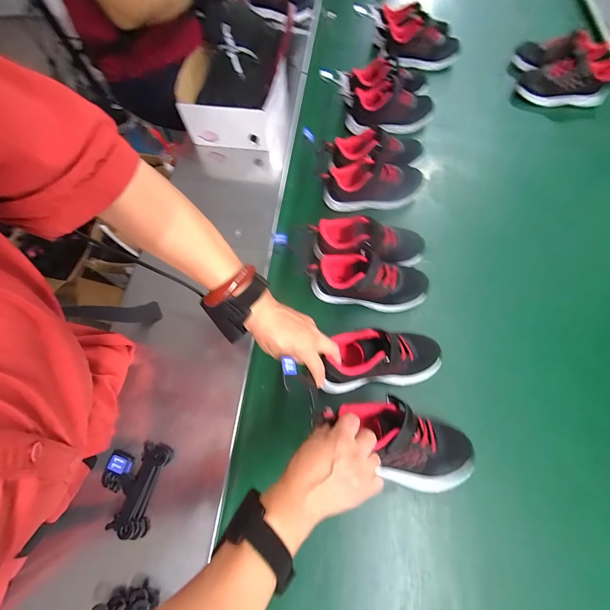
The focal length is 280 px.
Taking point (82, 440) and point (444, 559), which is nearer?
point (82, 440)

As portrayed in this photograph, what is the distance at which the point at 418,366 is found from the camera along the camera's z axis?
0.417m

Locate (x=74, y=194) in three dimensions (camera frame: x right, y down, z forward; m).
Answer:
(-0.189, -0.090, 0.228)

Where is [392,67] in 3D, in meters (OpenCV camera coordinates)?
(0.197, -0.534, 0.622)

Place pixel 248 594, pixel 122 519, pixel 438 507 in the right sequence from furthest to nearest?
pixel 438 507
pixel 122 519
pixel 248 594

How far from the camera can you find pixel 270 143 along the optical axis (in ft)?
1.970

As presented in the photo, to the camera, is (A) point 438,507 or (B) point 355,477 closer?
(B) point 355,477

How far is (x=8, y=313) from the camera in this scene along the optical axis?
182 mm

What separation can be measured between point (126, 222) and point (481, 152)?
2.452 ft

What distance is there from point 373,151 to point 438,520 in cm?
62.0

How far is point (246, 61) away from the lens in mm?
593

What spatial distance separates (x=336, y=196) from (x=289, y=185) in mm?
122

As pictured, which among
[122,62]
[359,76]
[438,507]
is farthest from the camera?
[122,62]

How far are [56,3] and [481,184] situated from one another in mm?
2121

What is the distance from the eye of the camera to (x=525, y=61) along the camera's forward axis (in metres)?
0.686

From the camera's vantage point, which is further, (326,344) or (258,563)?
(326,344)

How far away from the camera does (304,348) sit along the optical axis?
1.066ft

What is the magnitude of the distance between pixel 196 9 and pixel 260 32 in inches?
7.14

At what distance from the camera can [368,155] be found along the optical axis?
53.6 cm

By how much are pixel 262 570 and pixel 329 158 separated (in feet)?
2.045

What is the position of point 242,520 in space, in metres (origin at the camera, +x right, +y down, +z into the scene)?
(-0.064, 0.221, 0.286)

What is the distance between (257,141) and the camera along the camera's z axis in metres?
0.590

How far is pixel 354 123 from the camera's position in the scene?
0.638 m
